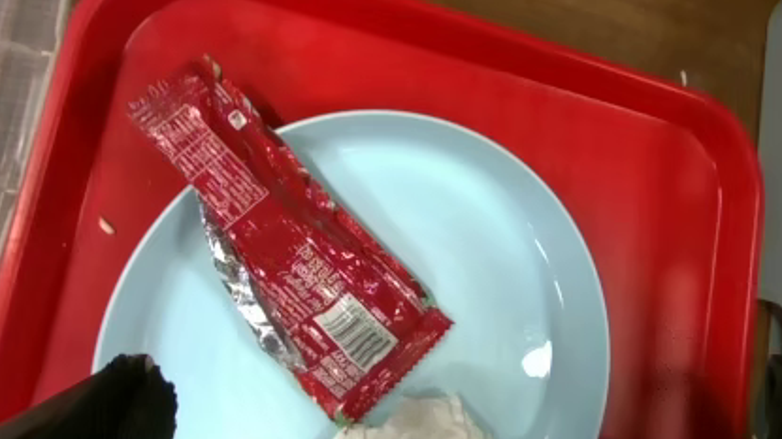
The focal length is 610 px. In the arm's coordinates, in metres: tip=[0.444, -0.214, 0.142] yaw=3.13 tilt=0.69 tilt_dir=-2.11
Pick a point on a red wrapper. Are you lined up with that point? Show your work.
Red wrapper: at (360, 321)
Spot straight below the gripper: (322, 311)
Gap right in the picture ≈ 0.013 m
Gap up in the picture ≈ -0.004 m
Picture right, in the arm's axes = (cos(yaw), sin(yaw)) = (cos(3.13), sin(3.13)) = (-1.000, 0.012)
Picture up, in the arm's axes = (-sin(yaw), cos(yaw)) = (-0.012, -1.000)
Move = gap right * picture right + gap up * picture up = 0.013 * (-1.000, 0.012) + (-0.004) * (-0.012, -1.000) = (-0.013, 0.004) m
New position = tip + move = (0.444, -0.214) + (-0.013, 0.004) = (0.431, -0.210) m
Length of the move = sqrt((-0.013)^2 + 0.004^2) = 0.014 m
Lined up (within 0.02 m)? 0.014 < 0.02, so yes
